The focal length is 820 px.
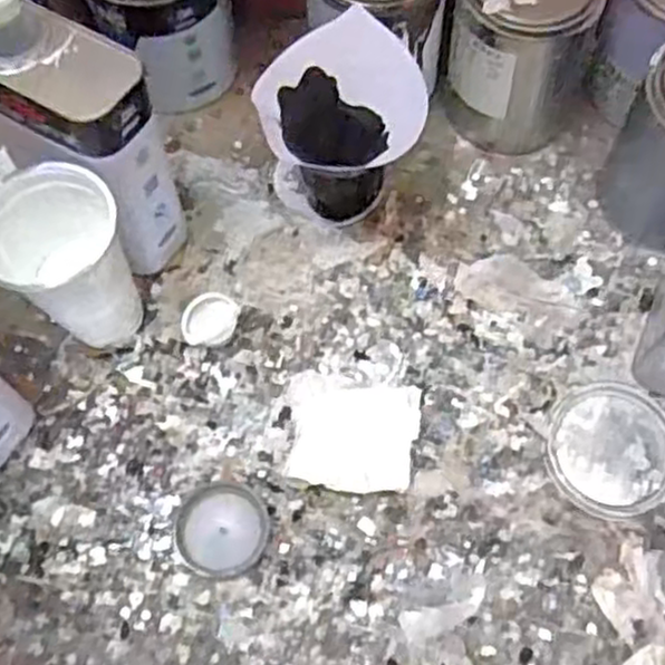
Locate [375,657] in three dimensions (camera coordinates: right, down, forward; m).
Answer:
(0.027, 0.205, 0.522)

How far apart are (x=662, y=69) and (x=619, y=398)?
0.229 m

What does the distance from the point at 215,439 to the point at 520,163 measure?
0.327 m

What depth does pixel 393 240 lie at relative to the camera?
64.0 centimetres

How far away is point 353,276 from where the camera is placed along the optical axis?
2.064 feet

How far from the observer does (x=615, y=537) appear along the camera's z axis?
0.547 meters

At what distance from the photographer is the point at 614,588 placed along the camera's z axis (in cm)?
53.6

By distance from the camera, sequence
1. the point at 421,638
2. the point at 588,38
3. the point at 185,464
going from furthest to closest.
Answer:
the point at 588,38, the point at 185,464, the point at 421,638

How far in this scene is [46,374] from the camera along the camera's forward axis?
2.001ft

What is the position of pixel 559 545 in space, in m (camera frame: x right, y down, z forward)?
(0.151, 0.141, 0.544)

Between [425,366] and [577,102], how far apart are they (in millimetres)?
272

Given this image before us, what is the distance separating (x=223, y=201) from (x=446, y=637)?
1.202 ft

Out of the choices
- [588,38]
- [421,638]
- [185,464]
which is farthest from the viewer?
[588,38]

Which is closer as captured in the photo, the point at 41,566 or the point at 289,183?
the point at 41,566

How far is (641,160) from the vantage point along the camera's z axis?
617 mm

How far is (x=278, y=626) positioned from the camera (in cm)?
53.1

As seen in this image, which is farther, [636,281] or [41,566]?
[636,281]

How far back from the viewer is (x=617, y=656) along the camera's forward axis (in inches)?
20.48

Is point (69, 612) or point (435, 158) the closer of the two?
point (69, 612)

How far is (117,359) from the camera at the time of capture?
1.999ft

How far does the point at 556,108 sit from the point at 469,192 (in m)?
0.102

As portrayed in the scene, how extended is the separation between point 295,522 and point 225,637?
0.271ft

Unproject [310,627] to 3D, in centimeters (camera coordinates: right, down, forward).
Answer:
(-1.4, 18.8, 53.0)
